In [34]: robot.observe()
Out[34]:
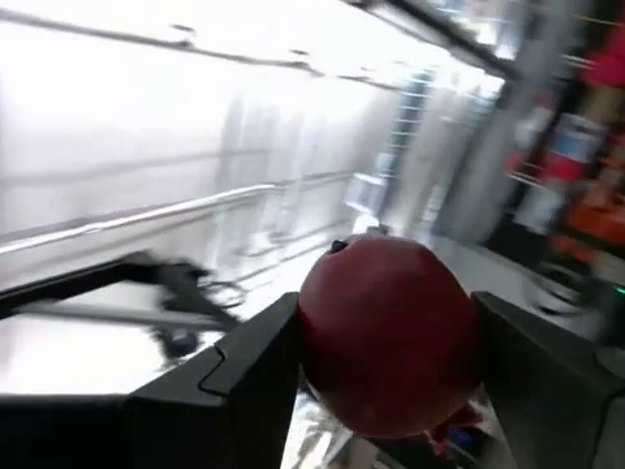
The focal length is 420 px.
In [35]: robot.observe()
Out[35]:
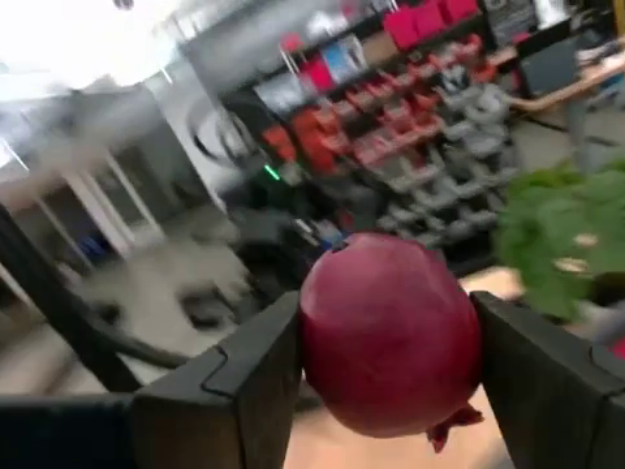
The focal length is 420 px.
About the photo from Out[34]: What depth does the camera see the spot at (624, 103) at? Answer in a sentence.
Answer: It's 1.65 m away.
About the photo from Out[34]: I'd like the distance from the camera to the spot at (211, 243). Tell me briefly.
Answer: Somewhere near 2.55 m.
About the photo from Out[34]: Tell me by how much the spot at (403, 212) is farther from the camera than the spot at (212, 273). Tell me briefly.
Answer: Close to 0.97 m.
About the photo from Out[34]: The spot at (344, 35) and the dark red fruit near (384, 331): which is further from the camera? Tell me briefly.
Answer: the spot at (344, 35)
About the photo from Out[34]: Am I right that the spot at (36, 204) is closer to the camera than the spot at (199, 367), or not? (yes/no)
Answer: No.
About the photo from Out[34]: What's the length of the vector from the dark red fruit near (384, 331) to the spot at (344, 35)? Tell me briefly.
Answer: Close to 2.68 m.
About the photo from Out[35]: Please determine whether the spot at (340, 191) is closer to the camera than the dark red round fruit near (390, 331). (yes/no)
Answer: No.
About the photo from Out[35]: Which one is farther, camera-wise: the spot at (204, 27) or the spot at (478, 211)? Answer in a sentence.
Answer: It would be the spot at (204, 27).
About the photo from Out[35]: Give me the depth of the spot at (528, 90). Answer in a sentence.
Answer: The spot at (528, 90) sits about 1.85 m away.
